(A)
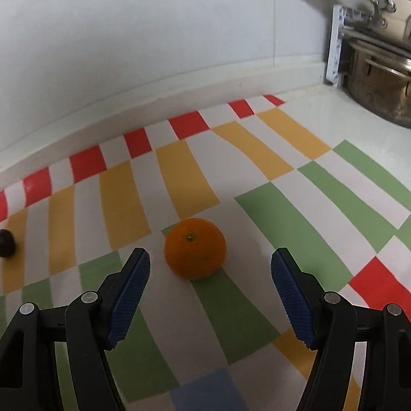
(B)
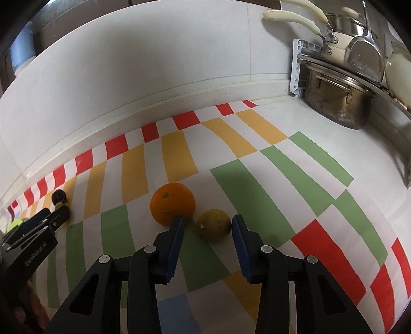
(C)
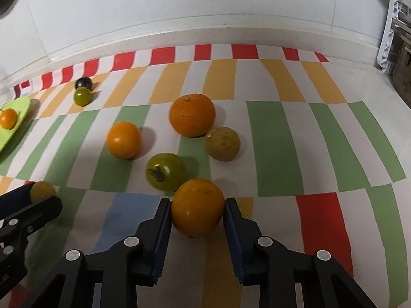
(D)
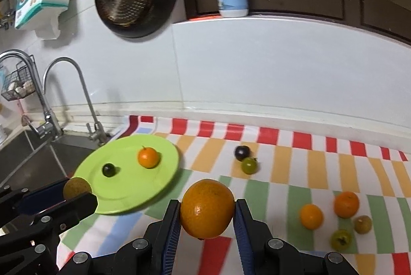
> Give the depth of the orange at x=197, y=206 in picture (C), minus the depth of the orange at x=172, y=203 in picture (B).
-0.023 m
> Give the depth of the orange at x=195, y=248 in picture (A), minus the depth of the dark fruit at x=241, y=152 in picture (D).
-0.229 m
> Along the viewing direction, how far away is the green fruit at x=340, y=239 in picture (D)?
approximately 0.197 m
